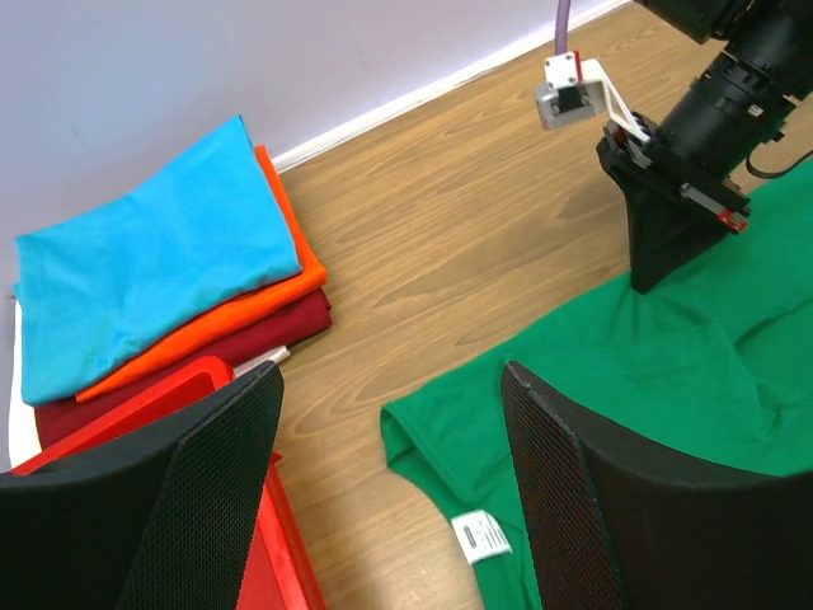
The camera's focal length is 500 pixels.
- is the robot's hand on the left or right of the rigid red plastic tray seen at (283, 549) in this shot?
- Right
- If the rigid red plastic tray seen at (283, 549) had to go to where the green t-shirt seen at (699, 362) is, what would the move be in the camera's left/right, up/down and forward/back directions?
- 284 mm to the right, 103 mm up, 68 mm forward
